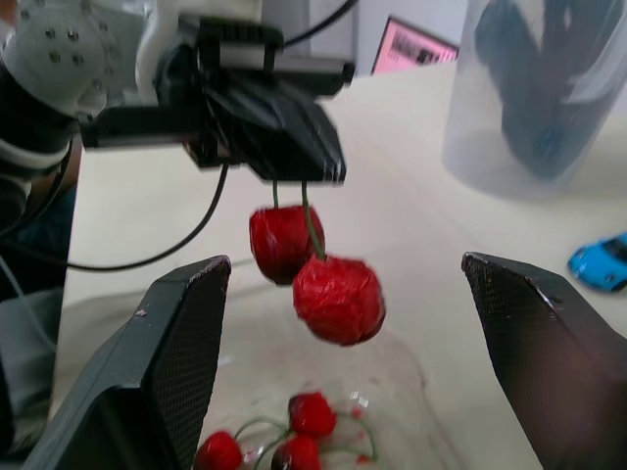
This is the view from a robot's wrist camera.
<question>Could you estimate how far the surface at 269,212 is from the camera?
[a] 80 millimeters
[b] 135 millimeters
[c] 228 millimeters</question>
<answer>b</answer>
<question>How far into the scene is the surface at 462,88, counting from the camera?
[a] 429 millimeters
[b] 694 millimeters</question>
<answer>a</answer>
<question>What's the distance from my viewpoint to the surface at 315,250?
[a] 130 millimeters
[b] 60 millimeters
[c] 281 millimeters</question>
<answer>a</answer>
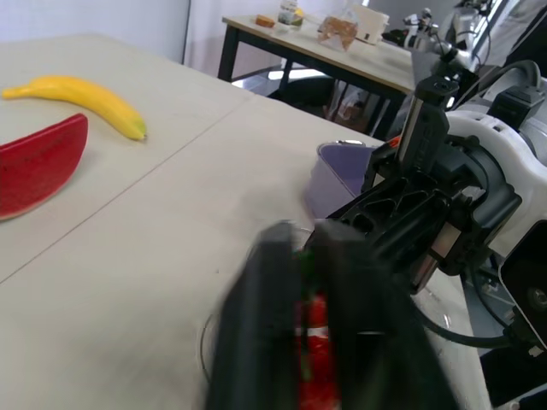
<question>Could you estimate how far the surface at 422,95 is from the camera?
[a] 69 millimeters
[b] 118 millimeters</question>
<answer>b</answer>
<question>How far into the scene is the surface at 532,120, counting from the camera?
[a] 75 millimeters
[b] 156 millimeters
[c] 36 millimeters</question>
<answer>b</answer>
<question>What's the distance from my viewpoint to the surface at 29,168?
[a] 162 millimeters
[b] 286 millimeters
[c] 505 millimeters
[d] 92 millimeters</question>
<answer>b</answer>
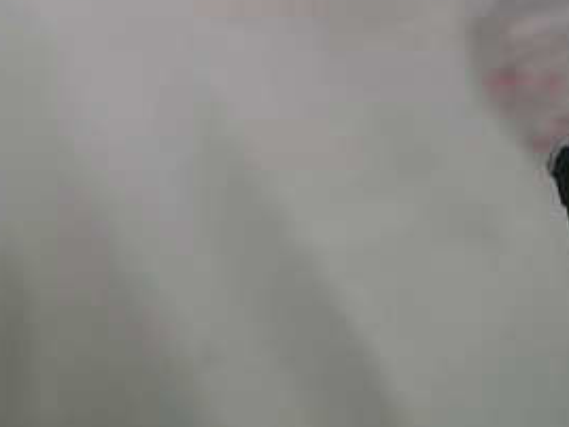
<question>Could you estimate how far the surface at 209,188 is from the camera?
[a] 209 millimeters
[b] 110 millimeters</question>
<answer>a</answer>
<question>How far into the scene is the surface at 440,83, counting from the camera?
[a] 284 millimeters
[b] 453 millimeters</question>
<answer>a</answer>
<question>What's the distance from my viewpoint to the surface at 219,347?
[a] 188 millimeters
[b] 293 millimeters
[c] 78 millimeters
[d] 121 millimeters</question>
<answer>a</answer>
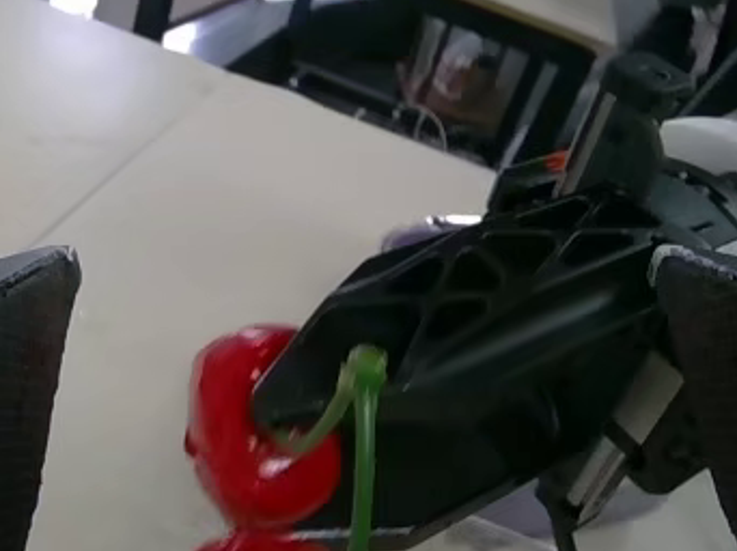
<question>Could you estimate how far the surface at 656,69 is from the camera?
[a] 1332 millimeters
[b] 651 millimeters
[c] 156 millimeters
[d] 318 millimeters</question>
<answer>c</answer>
<question>How far into the scene is the surface at 285,481, counting from the camera?
[a] 115 millimeters
[b] 192 millimeters
[c] 528 millimeters
[d] 318 millimeters</question>
<answer>a</answer>
<question>What's the distance from my viewpoint to the surface at 643,192?
[a] 159 millimeters
[b] 88 millimeters</question>
<answer>a</answer>
